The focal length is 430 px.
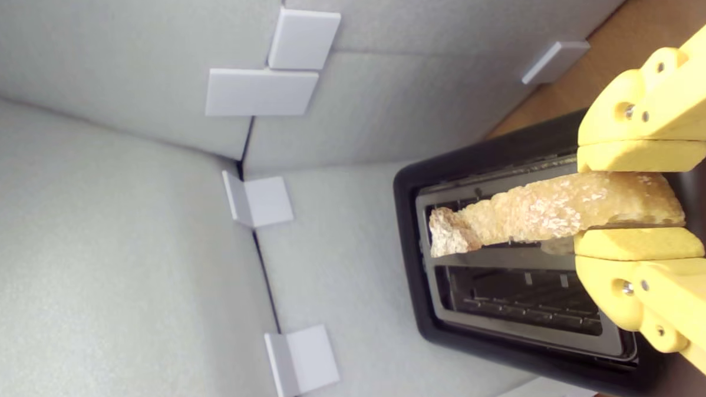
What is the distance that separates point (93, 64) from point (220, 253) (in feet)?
0.87

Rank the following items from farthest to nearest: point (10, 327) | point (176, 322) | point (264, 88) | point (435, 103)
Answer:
1. point (435, 103)
2. point (264, 88)
3. point (176, 322)
4. point (10, 327)

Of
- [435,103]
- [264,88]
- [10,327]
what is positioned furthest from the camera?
[435,103]

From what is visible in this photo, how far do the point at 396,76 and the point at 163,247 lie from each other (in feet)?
1.24

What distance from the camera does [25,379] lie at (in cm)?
34.2

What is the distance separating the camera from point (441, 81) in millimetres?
657

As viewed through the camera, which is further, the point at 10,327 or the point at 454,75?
the point at 454,75

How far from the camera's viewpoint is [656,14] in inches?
22.60

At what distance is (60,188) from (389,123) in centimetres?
46.6

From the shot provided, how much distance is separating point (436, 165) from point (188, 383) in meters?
0.38

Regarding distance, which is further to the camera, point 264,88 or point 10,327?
point 264,88

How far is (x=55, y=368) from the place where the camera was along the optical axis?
36.1 cm

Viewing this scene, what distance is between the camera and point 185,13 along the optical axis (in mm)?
451

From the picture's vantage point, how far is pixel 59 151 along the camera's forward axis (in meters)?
0.49

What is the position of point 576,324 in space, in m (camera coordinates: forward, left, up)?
(0.439, -0.218, -0.124)

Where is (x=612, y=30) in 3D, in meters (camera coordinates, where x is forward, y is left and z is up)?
(0.631, -0.363, 0.234)

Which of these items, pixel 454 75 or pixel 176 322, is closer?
pixel 176 322

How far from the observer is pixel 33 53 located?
444 mm

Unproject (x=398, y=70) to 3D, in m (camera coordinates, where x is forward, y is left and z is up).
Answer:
(0.608, -0.062, 0.175)

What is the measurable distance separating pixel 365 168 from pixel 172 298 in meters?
0.44

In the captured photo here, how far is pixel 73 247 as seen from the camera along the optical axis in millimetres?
434

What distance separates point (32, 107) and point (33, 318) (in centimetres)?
25.8

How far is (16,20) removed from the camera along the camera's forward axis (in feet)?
1.34
